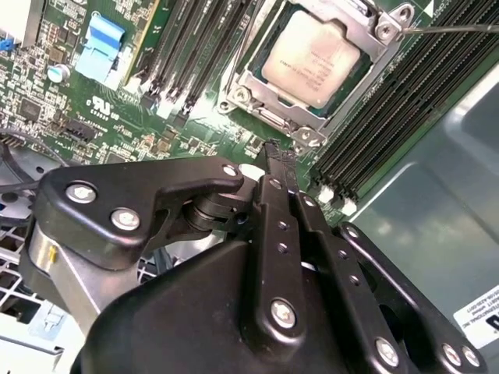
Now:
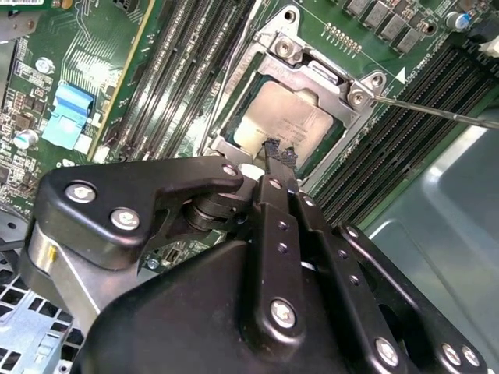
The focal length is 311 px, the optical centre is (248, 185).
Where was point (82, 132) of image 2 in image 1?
[112, 68]
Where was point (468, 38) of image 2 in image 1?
out of view
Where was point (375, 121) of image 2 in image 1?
[400, 59]
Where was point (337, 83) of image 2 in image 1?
[366, 14]
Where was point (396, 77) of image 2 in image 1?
[424, 10]
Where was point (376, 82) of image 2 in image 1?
[404, 16]
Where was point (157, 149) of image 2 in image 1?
[186, 85]
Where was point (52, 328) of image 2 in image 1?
hidden
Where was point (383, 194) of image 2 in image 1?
[404, 136]
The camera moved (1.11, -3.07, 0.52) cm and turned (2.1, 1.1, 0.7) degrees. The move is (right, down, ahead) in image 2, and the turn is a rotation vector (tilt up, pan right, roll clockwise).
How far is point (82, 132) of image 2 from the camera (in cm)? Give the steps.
Match in image 1: (112, 68)
Lens distortion: small
Without the rotation = (112, 68) rotated by (-2.1, -1.1, -0.7) degrees = (105, 82)
Parallax in y = 82 - 132 = -50 px
Pixels from centre = 82 - 185 = -103 px
Depth = (focal length * move down - pixels from centre * move ahead) / parallax = (311 * (-3.07) - (-103) * 0.52) / (-50) = (-954.77 - (-53.56)) / (-50) = -901.21 / (-50) = 18.0 cm
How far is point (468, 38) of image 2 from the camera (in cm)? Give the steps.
Match in image 1: out of view, so can't triangulate
Estimated depth ~ 13.8 cm
